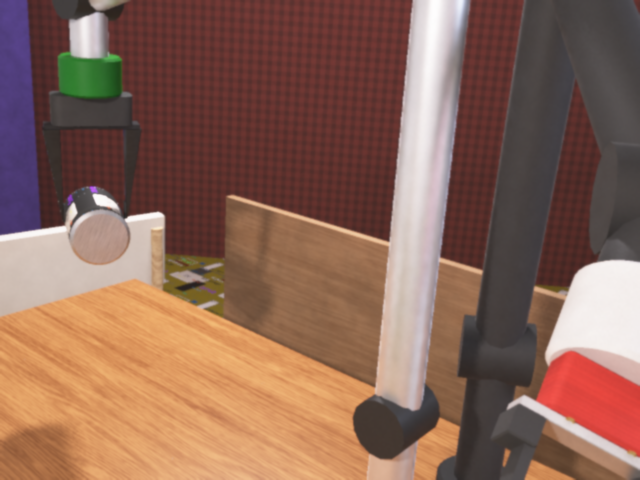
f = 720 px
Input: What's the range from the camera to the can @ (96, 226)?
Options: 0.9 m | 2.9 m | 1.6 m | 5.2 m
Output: 0.9 m
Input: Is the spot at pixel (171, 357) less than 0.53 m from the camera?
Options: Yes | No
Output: No
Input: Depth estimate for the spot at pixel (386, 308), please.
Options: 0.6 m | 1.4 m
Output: 0.6 m
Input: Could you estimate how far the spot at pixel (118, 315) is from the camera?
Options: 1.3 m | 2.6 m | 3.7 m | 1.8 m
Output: 1.3 m
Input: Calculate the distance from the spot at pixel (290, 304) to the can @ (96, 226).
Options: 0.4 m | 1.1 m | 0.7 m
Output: 0.7 m
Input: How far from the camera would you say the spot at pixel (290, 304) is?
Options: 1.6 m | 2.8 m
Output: 1.6 m
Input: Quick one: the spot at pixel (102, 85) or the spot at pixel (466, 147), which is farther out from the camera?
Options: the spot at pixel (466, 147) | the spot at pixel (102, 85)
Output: the spot at pixel (466, 147)
